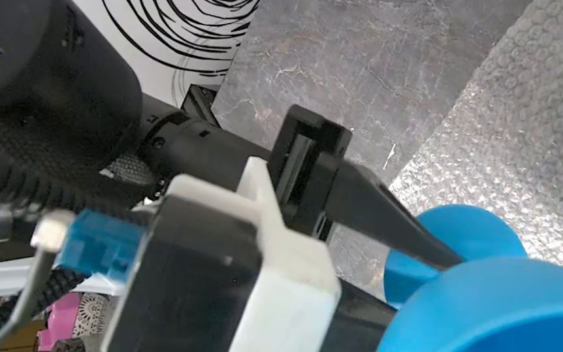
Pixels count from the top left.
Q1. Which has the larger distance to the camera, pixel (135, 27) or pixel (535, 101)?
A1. pixel (135, 27)

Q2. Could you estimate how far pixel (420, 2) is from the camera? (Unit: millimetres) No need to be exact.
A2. 399

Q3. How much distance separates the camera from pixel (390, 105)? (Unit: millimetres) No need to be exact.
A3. 415

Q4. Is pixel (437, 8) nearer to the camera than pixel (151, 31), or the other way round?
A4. pixel (437, 8)

